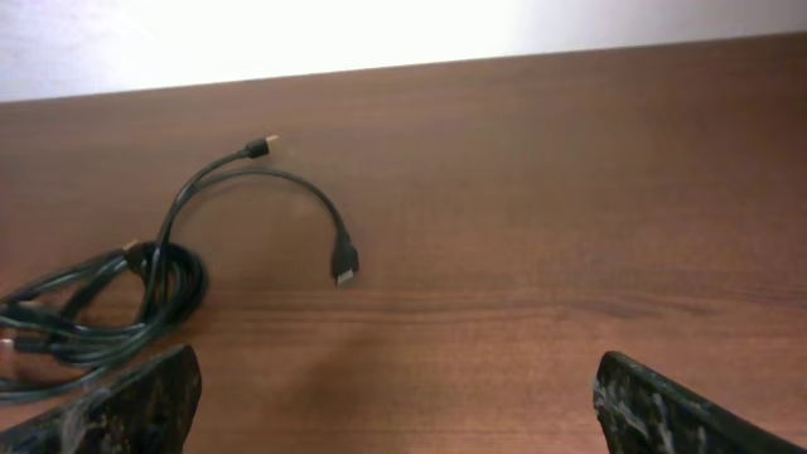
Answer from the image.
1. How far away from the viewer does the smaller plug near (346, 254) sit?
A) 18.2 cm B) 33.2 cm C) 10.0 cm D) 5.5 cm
B)
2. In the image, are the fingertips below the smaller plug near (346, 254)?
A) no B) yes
B)
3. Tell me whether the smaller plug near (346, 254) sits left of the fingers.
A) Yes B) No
A)
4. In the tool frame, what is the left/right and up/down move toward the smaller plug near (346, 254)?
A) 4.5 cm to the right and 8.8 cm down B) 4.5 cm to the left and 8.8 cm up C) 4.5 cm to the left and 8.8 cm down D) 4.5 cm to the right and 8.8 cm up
C)
